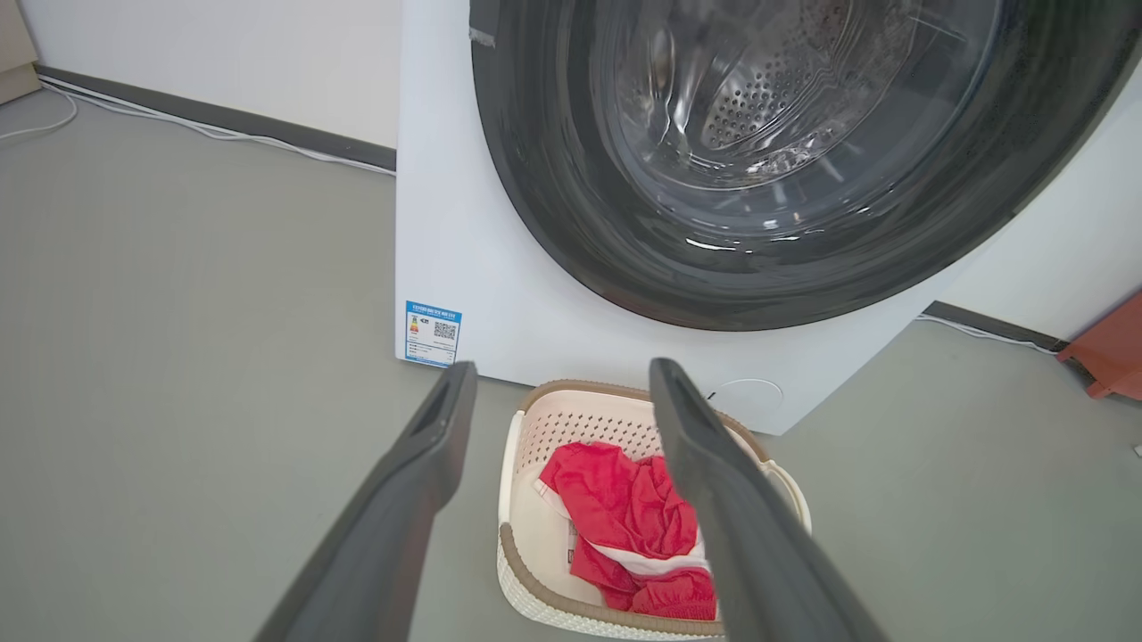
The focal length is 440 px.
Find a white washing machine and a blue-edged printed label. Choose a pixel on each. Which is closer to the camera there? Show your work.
White washing machine: at (711, 176), depth ≈ 45.9 cm
Blue-edged printed label: at (430, 322), depth ≈ 60.3 cm
Compare the depths: 45.9 < 60.3
Closer: white washing machine
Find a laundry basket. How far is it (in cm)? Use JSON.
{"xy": [573, 411], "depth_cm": 54.8}
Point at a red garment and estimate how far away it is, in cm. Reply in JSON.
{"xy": [628, 511], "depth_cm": 53.5}
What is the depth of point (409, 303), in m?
0.587
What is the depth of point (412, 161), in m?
0.464
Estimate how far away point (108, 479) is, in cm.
42.5
